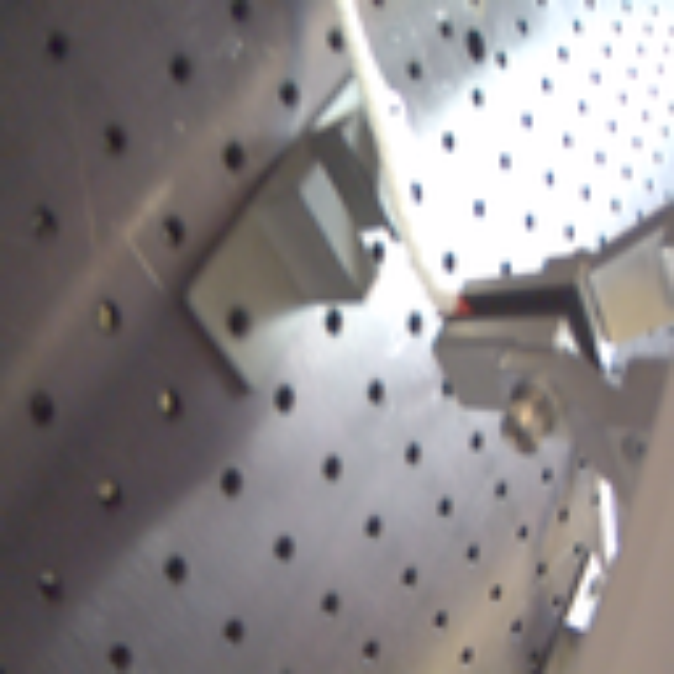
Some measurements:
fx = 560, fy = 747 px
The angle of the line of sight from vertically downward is 35°.
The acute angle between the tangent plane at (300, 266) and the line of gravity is 2°.
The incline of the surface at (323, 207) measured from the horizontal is 1°.
